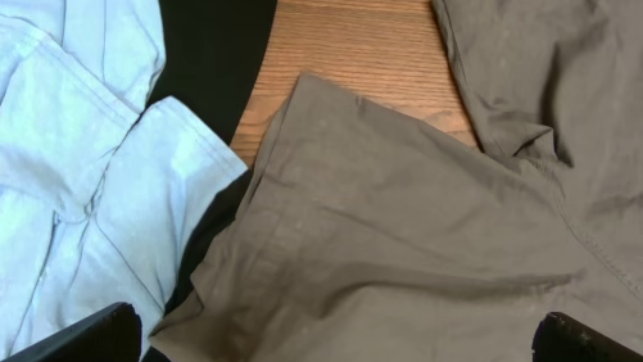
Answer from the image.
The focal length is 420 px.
Need depth of the spot at (353, 58) from the camera. Tell me briefly.
Roughly 38.0 cm.
How far away does the spot at (603, 290) sit from the point where this was shot? Tell me briefly.
I'd say 37.5 cm.
From where this photo was taken, how far away is the spot at (117, 218)? Tell me briefly.
32.5 cm or so.
